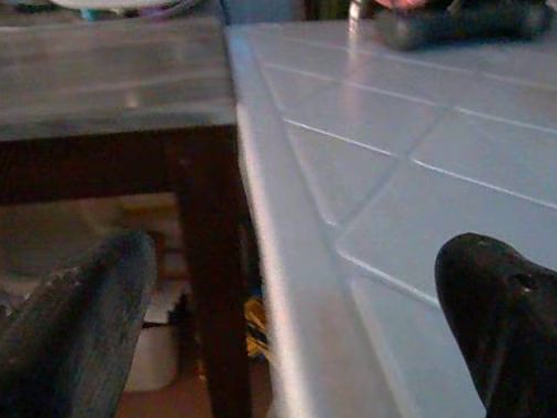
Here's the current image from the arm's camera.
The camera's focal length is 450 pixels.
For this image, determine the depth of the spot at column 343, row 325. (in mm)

It's roughly 158 millimeters from the lens.

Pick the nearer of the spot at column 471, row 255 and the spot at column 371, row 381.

That would be the spot at column 471, row 255.

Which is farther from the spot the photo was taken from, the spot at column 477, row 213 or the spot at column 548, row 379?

The spot at column 477, row 213 is further away.

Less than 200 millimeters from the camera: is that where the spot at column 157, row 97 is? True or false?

false

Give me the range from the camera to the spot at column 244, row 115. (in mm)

Its depth is about 330 millimeters.

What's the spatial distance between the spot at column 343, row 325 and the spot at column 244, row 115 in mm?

Approximately 209 millimeters.

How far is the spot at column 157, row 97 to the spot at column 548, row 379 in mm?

Straight line: 354 millimeters.

